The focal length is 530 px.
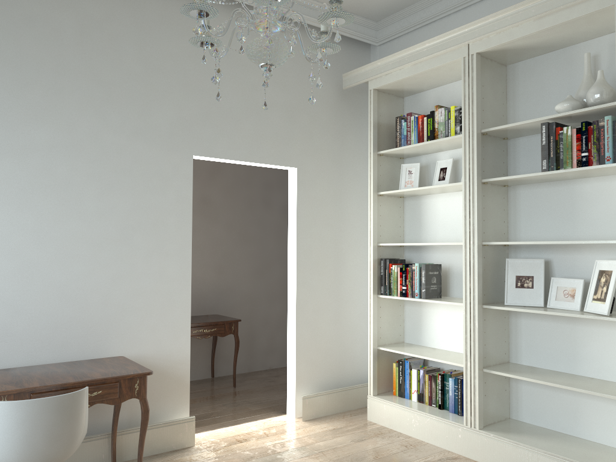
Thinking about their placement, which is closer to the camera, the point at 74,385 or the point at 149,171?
the point at 74,385

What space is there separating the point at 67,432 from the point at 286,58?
1.81 meters

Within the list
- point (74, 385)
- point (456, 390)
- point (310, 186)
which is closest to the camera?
point (74, 385)

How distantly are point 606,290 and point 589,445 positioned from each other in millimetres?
945

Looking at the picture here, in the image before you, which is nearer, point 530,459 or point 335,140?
point 530,459

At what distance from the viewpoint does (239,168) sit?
585cm

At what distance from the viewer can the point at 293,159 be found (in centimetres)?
430

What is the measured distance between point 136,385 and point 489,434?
2.15 meters

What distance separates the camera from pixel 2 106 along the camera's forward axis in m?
3.09

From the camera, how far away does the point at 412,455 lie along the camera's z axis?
347 cm

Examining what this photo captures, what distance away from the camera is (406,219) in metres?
4.45

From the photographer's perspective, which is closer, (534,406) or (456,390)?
(534,406)

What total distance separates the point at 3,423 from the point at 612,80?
361cm

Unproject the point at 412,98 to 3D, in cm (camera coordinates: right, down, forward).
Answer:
(87, -110, 443)

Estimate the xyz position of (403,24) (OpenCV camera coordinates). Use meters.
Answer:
(0.81, -1.74, 4.48)

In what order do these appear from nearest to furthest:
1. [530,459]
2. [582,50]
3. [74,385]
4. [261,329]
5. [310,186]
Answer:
1. [74,385]
2. [530,459]
3. [582,50]
4. [310,186]
5. [261,329]

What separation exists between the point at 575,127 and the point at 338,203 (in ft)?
6.60

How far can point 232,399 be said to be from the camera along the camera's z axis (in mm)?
4782

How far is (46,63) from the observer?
3231 millimetres

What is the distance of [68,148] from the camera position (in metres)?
3.29

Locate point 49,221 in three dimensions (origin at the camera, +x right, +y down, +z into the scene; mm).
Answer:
(-1561, -56, 3215)

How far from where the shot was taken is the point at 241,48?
1929 mm

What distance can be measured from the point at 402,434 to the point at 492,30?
2.83m
